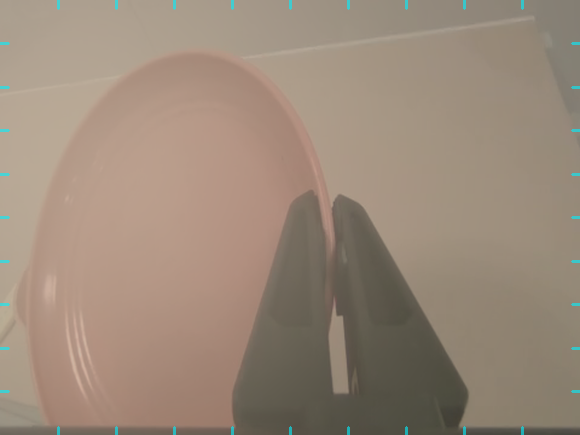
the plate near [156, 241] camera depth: 167 millimeters
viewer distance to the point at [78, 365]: 172 millimeters
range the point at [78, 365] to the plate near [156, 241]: 65 millimeters
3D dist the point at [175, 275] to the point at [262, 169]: 57 millimeters
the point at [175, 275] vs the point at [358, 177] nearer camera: The point at [175, 275]
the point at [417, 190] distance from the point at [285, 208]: 277 millimeters
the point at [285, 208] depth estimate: 135 millimeters
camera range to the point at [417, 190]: 381 millimeters
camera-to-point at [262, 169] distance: 142 millimeters
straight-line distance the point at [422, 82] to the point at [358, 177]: 180 millimeters
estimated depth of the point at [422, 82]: 497 millimeters
